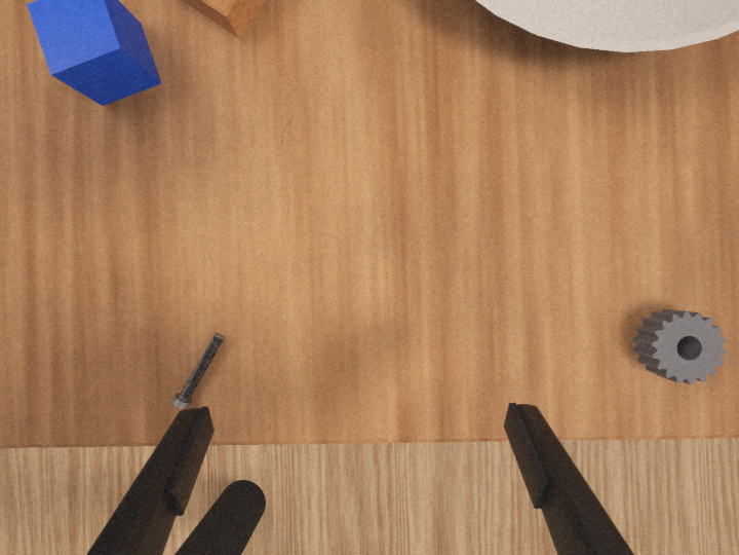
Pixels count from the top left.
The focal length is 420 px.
Q1. Estimate the depth separation of point (192, 67) relative to the block near (94, 47). Write numbers in words.
A1. two centimetres

Q2. Kindly provide the distance between the gear near (691, 347) and the bolt near (197, 374). Write numbers in words.
A2. seventeen centimetres

Q3. Any idea how far point (697, 421) is from the block near (94, 47)? Write numbers in words.
A3. twenty-three centimetres

Q4. What's the straight distance from point (315, 284) over to point (192, 67)? Write numbers in words.
A4. nine centimetres

Q5. Depth reading at point (315, 284)? Write numbers in words.
A5. fifteen centimetres

Q6. Is the camera closer to the bolt near (197, 374) than to point (38, 542)?
A6. yes

Q7. Distance of point (40, 56) from the lens? Write numbers in words.
A7. fifteen centimetres

Q8. For this image, determine the depth of the gear near (691, 347). Write numbers in words.
A8. fourteen centimetres

